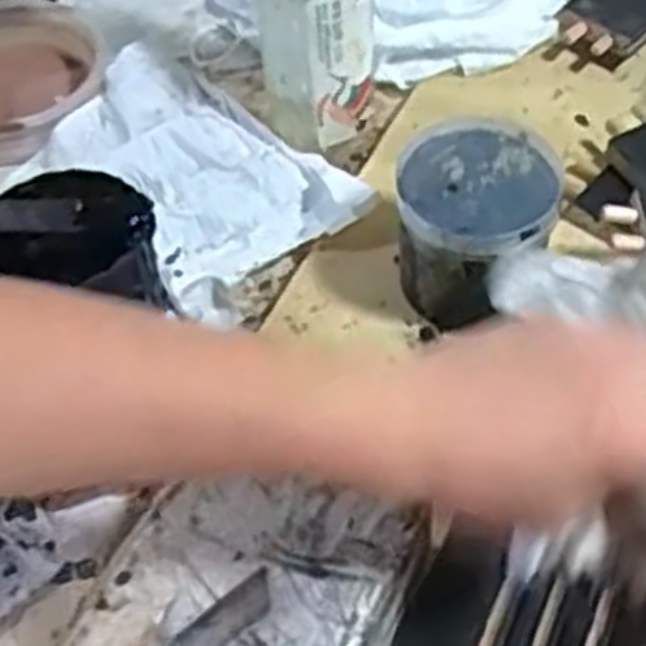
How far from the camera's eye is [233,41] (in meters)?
0.767

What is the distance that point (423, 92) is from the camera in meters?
0.711

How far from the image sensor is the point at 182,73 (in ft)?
2.423

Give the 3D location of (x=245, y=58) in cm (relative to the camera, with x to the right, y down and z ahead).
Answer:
(-5.0, -17.4, 74.4)

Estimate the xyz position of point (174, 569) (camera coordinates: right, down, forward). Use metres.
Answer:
(-0.056, 0.094, 0.452)

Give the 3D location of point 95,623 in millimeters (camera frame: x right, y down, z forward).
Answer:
(-83, 111, 441)

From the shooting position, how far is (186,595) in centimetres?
44.4

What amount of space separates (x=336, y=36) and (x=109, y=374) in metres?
0.337

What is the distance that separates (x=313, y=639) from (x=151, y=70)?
16.27 inches

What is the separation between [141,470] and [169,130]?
0.363 m

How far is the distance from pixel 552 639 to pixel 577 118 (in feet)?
1.220

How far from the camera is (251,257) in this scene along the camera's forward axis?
65.0 cm

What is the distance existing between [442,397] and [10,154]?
0.394 meters

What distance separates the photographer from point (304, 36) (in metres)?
0.625

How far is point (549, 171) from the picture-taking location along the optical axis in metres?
0.568

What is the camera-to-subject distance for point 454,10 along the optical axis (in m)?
0.725

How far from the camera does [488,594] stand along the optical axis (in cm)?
46.7
